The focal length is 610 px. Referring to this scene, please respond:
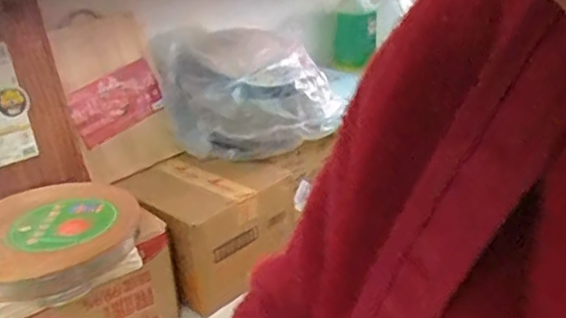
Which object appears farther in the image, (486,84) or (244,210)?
(244,210)

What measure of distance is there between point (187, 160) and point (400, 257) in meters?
1.348

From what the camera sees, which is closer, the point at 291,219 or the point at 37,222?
the point at 37,222

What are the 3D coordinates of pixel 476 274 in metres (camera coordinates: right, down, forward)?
(0.056, 0.034, 0.181)

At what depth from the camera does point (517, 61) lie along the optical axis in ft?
0.590

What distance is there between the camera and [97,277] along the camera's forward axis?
1.056 meters

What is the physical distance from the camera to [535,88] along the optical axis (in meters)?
0.175

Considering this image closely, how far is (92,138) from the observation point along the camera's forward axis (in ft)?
4.633

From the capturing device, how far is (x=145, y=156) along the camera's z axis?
1481 mm

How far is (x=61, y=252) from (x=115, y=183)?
1.220 feet

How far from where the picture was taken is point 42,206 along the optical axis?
1201mm

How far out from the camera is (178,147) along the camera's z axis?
1.542m

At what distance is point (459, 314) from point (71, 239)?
99.9 cm

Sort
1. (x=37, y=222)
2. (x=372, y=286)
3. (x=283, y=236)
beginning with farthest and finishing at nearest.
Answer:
(x=283, y=236), (x=37, y=222), (x=372, y=286)

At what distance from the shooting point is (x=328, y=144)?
5.575ft

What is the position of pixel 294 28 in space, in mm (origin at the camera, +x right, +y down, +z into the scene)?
(34, -396, 1877)

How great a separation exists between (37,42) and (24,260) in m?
0.644

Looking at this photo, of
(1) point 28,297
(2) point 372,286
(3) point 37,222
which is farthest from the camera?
(3) point 37,222

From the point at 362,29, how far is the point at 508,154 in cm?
195.8

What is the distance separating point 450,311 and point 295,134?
1.263 metres

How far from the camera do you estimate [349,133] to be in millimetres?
289

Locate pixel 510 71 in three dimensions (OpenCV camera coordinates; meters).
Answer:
(0.066, -0.025, 0.181)

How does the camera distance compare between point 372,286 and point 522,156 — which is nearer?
point 522,156
